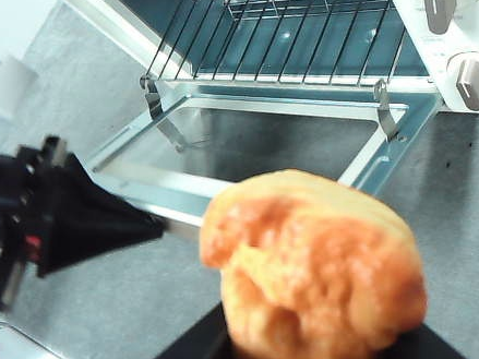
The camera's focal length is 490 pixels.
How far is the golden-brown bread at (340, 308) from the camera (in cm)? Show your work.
True size ~ 3.7 cm
Opposite edges: (224, 308), (426, 308)
Size in pixels = 426 - 224 = 202 px
Depth = focal length * true size / size in pixels = 490 * 3.7 / 202 = 9.0 cm
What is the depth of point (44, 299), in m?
0.538
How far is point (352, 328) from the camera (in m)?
0.086
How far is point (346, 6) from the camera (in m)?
0.458
